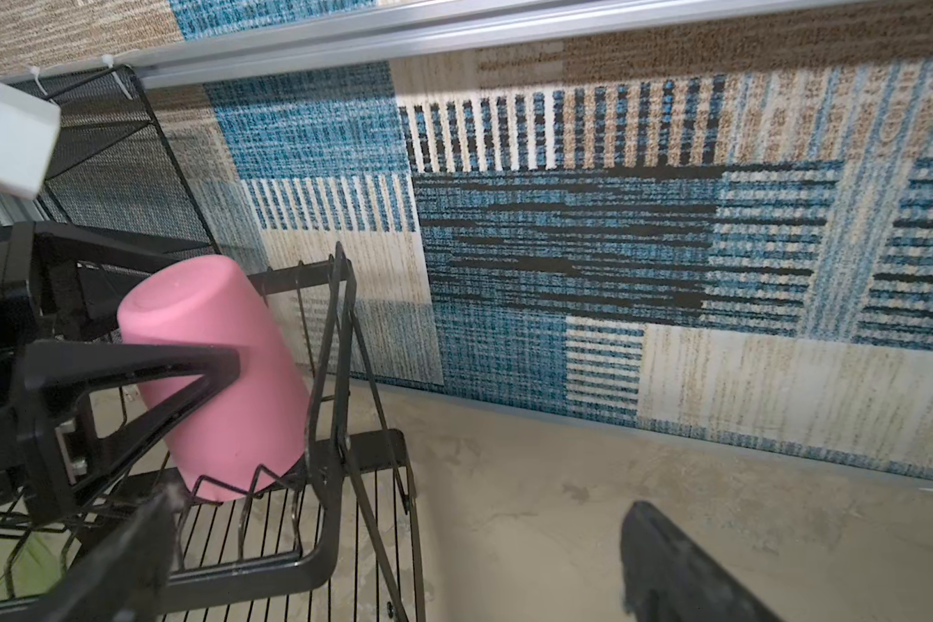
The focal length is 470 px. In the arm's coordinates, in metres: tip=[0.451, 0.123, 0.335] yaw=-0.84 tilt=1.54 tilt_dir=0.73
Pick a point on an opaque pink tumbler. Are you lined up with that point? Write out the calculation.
Opaque pink tumbler: at (194, 304)
Where the gripper would land, going straight down: below the image
Offset right in the image ≈ -0.097 m
Offset up in the image ≈ 0.121 m
Image right, in the arm's axes = (cos(yaw), sin(yaw)) = (cos(-0.84), sin(-0.84)) = (0.667, -0.745)
Image up, in the arm's axes = (-sin(yaw), cos(yaw)) = (0.745, 0.667)
Move = offset right × image right + offset up × image up = -0.097 × (0.667, -0.745) + 0.121 × (0.745, 0.667) = (0.025, 0.153) m
New position = tip + move = (0.451, 0.123) + (0.025, 0.153) = (0.476, 0.276) m
Distance to move = √(0.025² + 0.153²) = 0.155 m
Lined up (within 0.02 m)? 0.155 ≥ 0.02, so no
